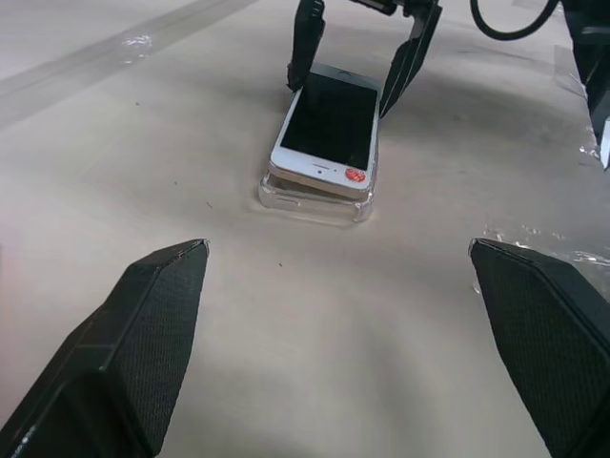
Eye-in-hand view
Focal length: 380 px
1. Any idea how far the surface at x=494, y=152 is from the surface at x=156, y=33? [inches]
11.6 in.
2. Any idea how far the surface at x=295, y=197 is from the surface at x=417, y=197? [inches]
2.6 in.
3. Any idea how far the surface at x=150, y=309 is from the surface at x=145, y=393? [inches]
0.6 in.
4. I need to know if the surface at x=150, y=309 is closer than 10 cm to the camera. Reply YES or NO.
YES.
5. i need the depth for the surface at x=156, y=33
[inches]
12.9 in.
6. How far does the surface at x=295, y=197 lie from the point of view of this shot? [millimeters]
192 mm.
